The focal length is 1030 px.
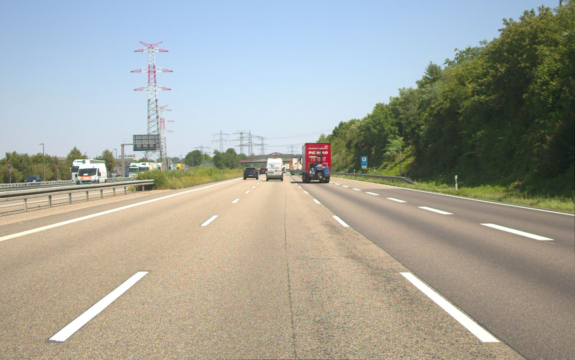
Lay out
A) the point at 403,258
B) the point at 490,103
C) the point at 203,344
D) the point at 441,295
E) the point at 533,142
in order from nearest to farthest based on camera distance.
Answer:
1. the point at 203,344
2. the point at 441,295
3. the point at 403,258
4. the point at 533,142
5. the point at 490,103

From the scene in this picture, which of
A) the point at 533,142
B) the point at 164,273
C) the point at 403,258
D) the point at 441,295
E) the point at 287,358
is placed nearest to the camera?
the point at 287,358

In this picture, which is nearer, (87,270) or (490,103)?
(87,270)

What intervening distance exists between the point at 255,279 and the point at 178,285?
121cm

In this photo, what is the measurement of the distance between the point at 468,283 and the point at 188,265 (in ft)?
15.7

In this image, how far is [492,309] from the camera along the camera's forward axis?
11367 millimetres

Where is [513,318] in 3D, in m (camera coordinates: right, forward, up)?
(2.37, 10.67, -1.47)

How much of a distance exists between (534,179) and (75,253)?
42.0 metres

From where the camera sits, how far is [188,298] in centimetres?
1224

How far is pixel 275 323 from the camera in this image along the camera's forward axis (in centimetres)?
1032

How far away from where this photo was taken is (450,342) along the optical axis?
9.26 metres

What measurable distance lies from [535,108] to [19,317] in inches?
2173

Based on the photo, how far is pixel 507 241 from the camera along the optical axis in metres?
21.8

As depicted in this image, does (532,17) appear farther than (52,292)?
Yes

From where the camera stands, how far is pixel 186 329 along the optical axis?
32.4 feet

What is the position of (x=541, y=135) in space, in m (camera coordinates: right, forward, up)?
(14.66, 58.70, 2.32)

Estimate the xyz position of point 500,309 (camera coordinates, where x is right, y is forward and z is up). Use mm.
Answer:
(2382, 11357, -1465)

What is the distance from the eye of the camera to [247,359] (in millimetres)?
8331

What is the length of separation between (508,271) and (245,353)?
25.3 ft

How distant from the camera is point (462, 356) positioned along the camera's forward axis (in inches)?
335

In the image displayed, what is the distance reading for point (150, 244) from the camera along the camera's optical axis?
2043 cm

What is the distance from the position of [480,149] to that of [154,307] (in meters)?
64.2

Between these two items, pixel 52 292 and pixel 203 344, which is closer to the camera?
pixel 203 344
